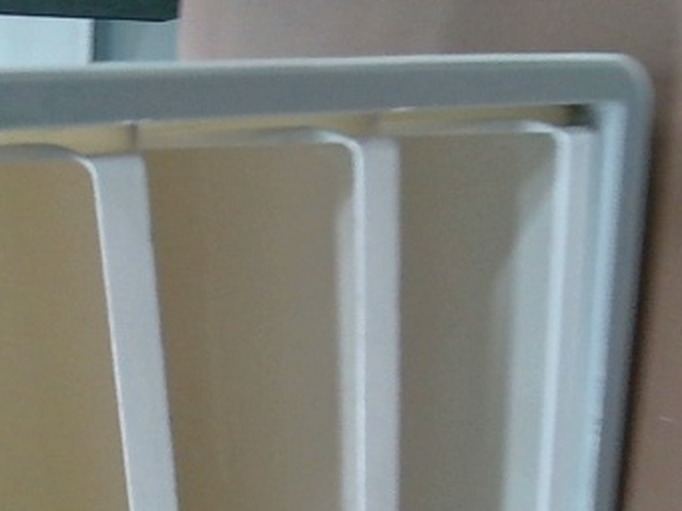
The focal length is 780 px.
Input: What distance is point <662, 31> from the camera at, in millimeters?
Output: about 240 mm
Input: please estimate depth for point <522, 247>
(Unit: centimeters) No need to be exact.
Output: about 25 cm
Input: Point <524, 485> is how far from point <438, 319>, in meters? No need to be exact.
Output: about 0.06 m
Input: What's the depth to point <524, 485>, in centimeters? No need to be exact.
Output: about 26 cm
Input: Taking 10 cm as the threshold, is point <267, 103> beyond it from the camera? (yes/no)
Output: yes
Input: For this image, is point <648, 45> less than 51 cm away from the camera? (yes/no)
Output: yes
